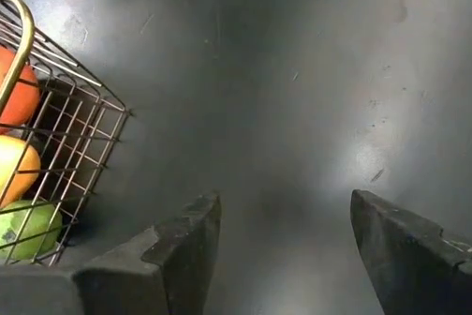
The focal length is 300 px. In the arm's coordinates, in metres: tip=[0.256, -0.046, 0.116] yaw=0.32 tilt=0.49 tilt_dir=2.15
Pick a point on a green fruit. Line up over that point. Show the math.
Green fruit: pixel (7, 221)
Going straight down, the gripper lands at: (295, 194)
Gap right in the picture ≈ -0.208 m
Gap up in the picture ≈ -0.018 m
Picture right, in the arm's axes = (cos(yaw), sin(yaw)) = (cos(0.32), sin(0.32)) = (0.949, 0.315)
Picture up, in the arm's axes = (-sin(yaw), cos(yaw)) = (-0.315, 0.949)
Move = gap right * picture right + gap up * picture up = -0.208 * (0.949, 0.315) + (-0.018) * (-0.315, 0.949) = (-0.192, -0.083) m
Target = tip + move = (0.256, -0.046) + (-0.192, -0.083) = (0.064, -0.129) m
Length of the move = sqrt((-0.192)^2 + (-0.083)^2) = 0.209 m
Lined up already (within 0.02 m)? 0.209 >= 0.02, so no
